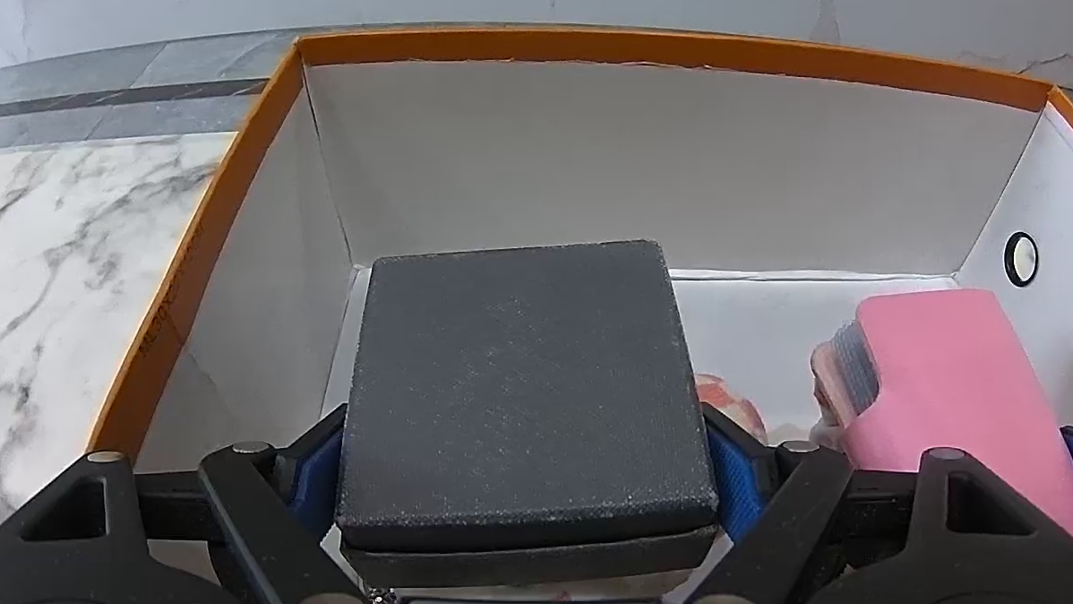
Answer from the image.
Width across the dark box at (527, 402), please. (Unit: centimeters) 6.7 centimeters
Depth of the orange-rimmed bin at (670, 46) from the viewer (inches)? 8.1 inches
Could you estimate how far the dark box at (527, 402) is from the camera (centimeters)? 12.4 centimeters
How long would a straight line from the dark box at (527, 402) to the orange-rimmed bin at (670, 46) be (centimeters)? 13.4 centimeters
